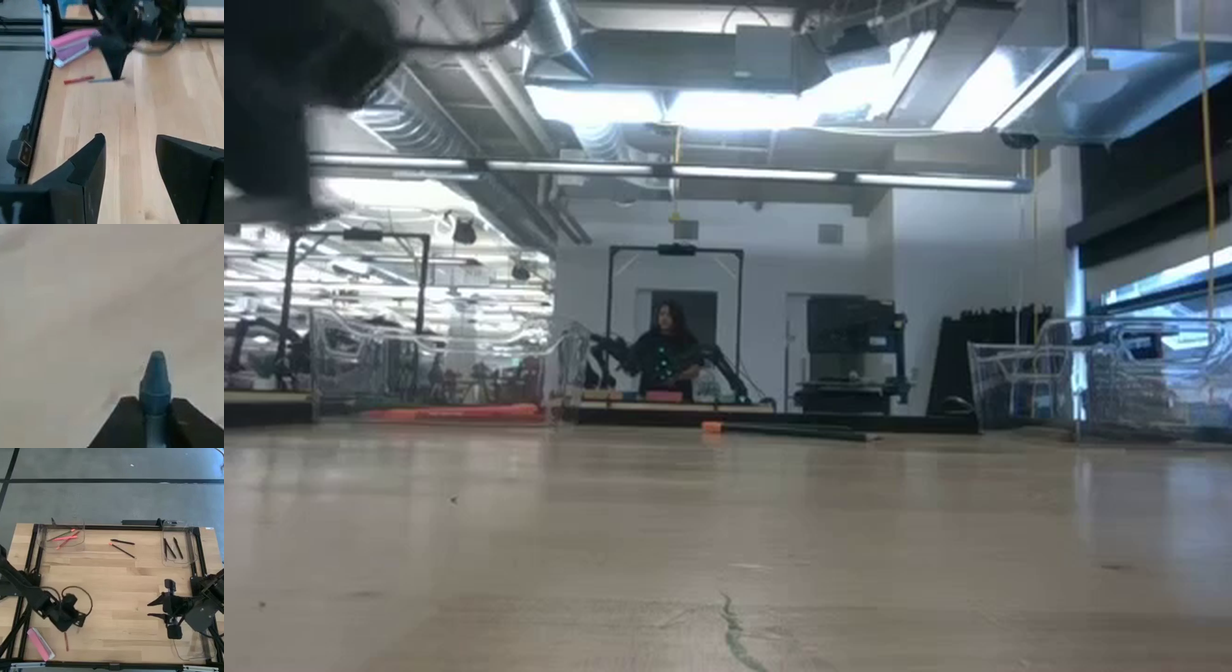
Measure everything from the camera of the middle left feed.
**Question:** Tell me the distance between the camera and the thin blue-grey pencil at (152, 378). Give it in centimeters. Just the number.
**Answer:** 10.4

**Question:** Kindly provide the distance between point (72, 378) and the thin blue-grey pencil at (152, 378). Give it in centimeters. Just the number.
**Answer:** 10.3

**Question:** Order point (155, 382) and point (167, 301) by distance to the camera: which is closest?
**Answer:** point (155, 382)

**Question:** If I'm looking through this camera, how far away is point (131, 427)? Give it in centimeters. Just the number.
**Answer:** 8.7

**Question:** Which is nearer to the camera, would you say: point (72, 378) or point (191, 436)?
**Answer:** point (191, 436)

